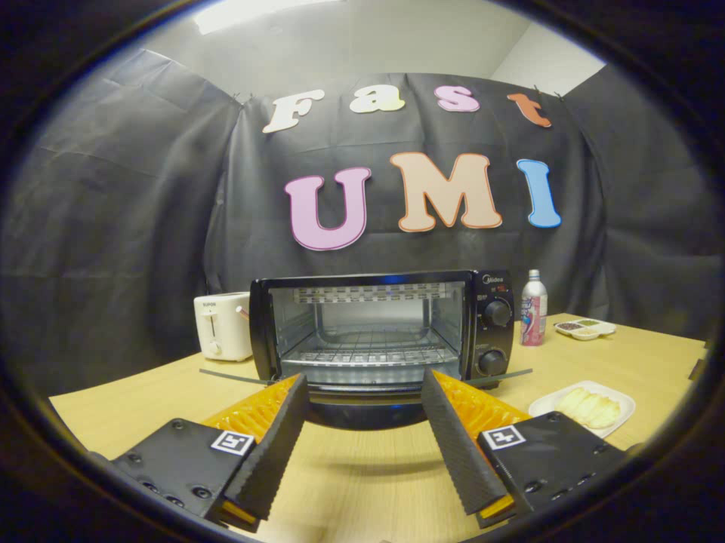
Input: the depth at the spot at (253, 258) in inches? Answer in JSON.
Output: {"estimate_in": 33.0}
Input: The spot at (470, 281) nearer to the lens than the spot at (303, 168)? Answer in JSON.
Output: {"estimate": true}
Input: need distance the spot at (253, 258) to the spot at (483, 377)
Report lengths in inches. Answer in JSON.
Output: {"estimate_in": 32.5}
